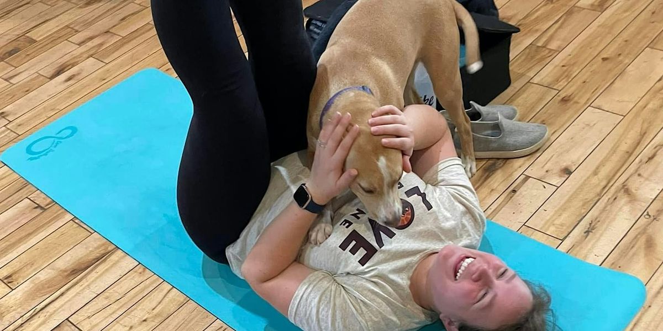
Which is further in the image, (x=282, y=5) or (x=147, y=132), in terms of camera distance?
(x=147, y=132)

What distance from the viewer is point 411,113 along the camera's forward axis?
5.56 ft

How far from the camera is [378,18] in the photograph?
1862 mm

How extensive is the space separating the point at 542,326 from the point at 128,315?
1102mm

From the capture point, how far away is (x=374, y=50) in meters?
1.81

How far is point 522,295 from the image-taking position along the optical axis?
4.47ft

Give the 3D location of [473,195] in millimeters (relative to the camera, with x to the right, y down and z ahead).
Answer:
(358, 76, 1631)

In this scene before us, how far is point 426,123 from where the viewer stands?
1689 mm

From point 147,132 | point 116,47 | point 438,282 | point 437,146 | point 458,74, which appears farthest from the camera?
point 116,47

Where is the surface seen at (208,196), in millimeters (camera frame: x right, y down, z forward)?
(-306, 77, 1605)

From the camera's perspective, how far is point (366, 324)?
143 centimetres

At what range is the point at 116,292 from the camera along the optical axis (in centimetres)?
187

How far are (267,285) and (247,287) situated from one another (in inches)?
11.9

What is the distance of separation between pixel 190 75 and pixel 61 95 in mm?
1552

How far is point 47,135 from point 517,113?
69.8 inches

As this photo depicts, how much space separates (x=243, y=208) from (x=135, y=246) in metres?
0.56

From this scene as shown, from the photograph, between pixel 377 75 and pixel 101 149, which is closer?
pixel 377 75

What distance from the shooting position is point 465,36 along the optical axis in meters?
2.09

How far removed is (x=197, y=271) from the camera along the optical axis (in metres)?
1.89

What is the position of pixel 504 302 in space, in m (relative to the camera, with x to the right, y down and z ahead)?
(0.36, 0.28, 1.34)

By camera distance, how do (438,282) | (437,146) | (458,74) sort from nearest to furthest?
1. (438,282)
2. (437,146)
3. (458,74)

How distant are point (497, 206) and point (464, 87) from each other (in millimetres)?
507

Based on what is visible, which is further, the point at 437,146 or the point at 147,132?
the point at 147,132
